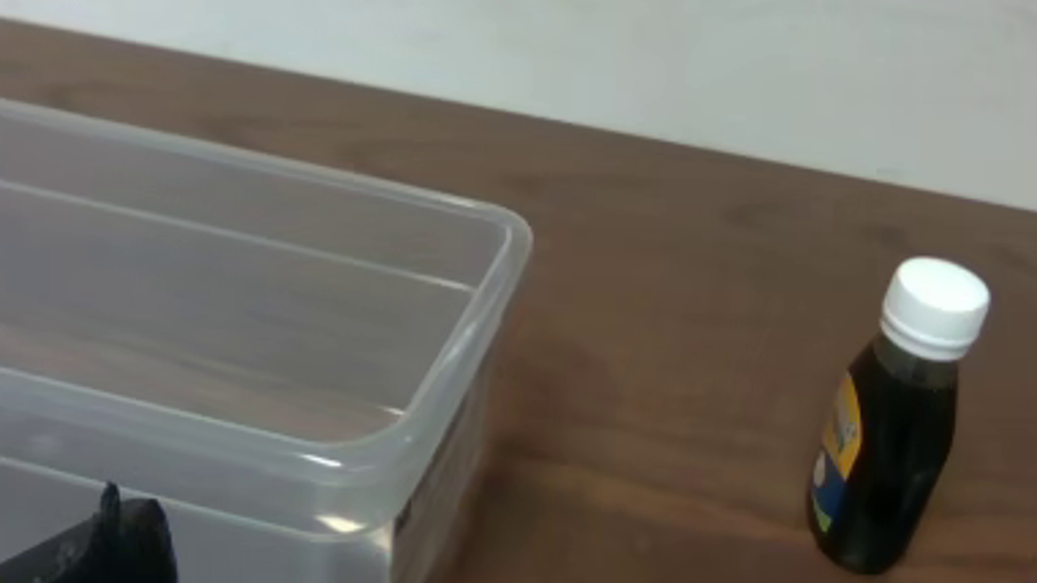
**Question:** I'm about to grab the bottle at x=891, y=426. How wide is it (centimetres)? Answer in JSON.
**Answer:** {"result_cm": 3.7}

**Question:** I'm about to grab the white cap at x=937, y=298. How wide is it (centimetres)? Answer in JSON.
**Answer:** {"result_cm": 2.9}

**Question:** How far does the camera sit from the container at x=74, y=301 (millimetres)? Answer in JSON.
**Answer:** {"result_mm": 351}

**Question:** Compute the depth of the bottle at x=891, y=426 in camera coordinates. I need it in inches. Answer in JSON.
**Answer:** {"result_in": 11.3}

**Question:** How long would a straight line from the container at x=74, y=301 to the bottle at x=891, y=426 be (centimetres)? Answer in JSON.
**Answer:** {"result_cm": 31.4}

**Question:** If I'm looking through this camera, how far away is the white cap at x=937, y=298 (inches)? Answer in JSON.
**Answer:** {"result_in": 10.6}

